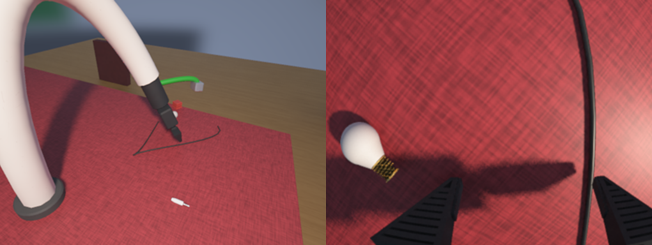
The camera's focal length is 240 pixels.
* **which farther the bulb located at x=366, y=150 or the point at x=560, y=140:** point at x=560, y=140
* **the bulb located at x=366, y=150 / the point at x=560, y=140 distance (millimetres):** 112
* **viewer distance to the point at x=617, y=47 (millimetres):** 130
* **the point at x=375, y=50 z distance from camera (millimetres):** 126
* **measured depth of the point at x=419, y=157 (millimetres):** 139
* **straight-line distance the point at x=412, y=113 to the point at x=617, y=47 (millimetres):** 134
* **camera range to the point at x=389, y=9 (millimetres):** 122
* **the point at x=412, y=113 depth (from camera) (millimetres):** 134
